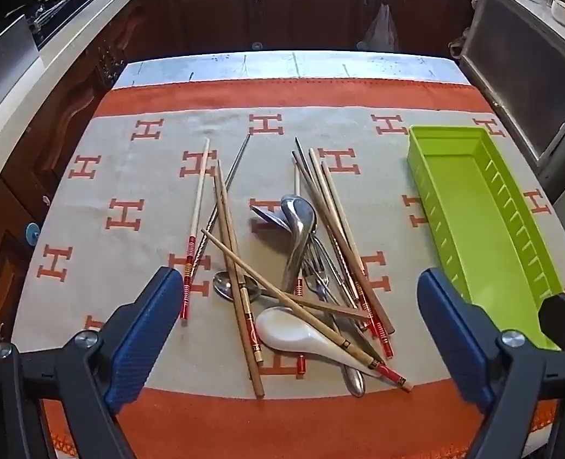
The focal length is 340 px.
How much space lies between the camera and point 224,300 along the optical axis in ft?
1.029

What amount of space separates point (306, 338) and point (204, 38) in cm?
104.3

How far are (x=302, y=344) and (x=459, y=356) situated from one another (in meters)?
0.203

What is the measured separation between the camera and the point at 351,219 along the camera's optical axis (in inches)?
14.12

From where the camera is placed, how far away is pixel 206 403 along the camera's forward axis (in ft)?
0.854

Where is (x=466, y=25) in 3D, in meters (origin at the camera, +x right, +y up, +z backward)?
(0.673, 0.720, -0.910)

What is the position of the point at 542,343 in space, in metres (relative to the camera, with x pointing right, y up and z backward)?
(0.266, -0.136, -0.259)

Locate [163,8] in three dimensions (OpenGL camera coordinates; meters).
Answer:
(-0.400, 0.691, -0.854)

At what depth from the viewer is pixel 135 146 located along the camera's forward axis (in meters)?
0.426

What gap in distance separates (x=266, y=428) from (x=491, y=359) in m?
0.235

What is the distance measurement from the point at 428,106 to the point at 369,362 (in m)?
0.395

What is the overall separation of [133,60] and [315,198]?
71.4 cm

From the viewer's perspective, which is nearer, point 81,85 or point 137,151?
point 137,151

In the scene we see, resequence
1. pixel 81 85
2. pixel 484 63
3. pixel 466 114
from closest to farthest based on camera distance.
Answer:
pixel 466 114 < pixel 81 85 < pixel 484 63

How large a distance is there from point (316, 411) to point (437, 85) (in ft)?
1.719

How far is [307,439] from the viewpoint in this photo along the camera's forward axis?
24.2cm

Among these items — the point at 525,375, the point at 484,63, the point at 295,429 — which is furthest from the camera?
the point at 484,63

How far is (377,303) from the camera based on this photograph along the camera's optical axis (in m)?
0.297

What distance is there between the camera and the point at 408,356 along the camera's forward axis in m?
0.277

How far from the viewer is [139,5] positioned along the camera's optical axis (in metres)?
0.723

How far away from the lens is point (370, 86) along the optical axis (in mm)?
490

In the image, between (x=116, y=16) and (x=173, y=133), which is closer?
(x=173, y=133)

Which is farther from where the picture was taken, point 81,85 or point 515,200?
point 81,85
